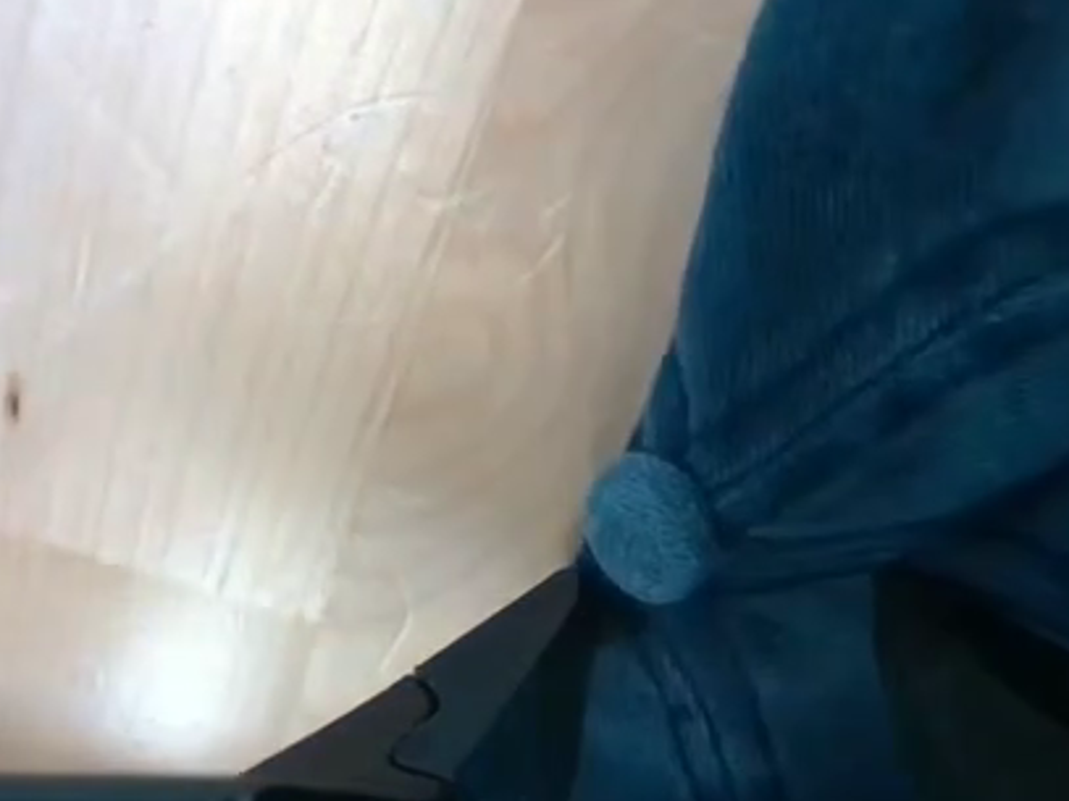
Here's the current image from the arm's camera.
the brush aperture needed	not in view
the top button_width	0.017 m
